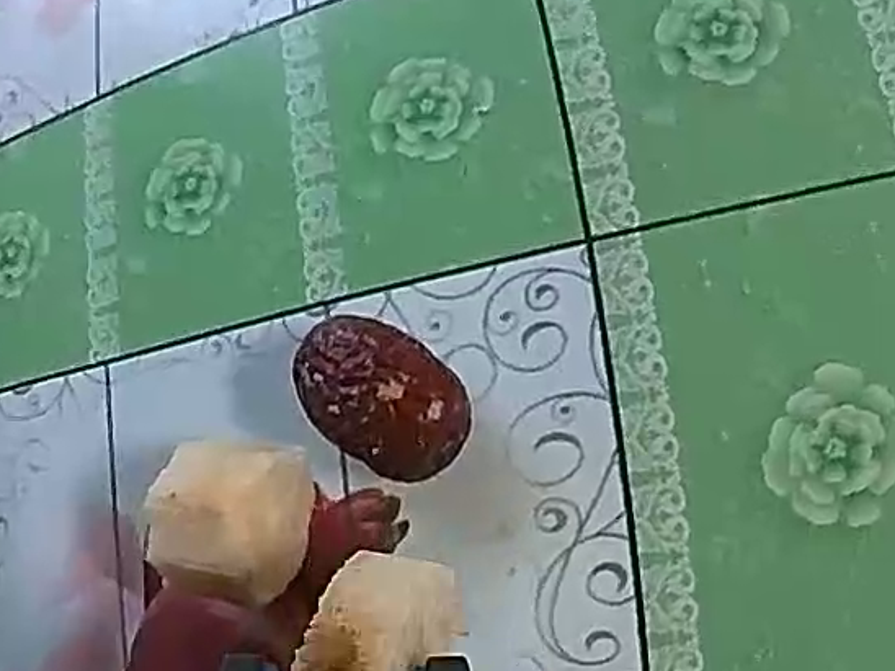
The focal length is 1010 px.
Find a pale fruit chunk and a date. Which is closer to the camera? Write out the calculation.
Pale fruit chunk: at (368, 647), depth: about 11.8 cm
Date: at (379, 397), depth: about 14.7 cm
Comparison: 11.8 < 14.7
Answer: pale fruit chunk
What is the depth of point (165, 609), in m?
0.181
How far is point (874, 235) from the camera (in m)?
0.132
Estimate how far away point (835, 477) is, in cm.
13.2
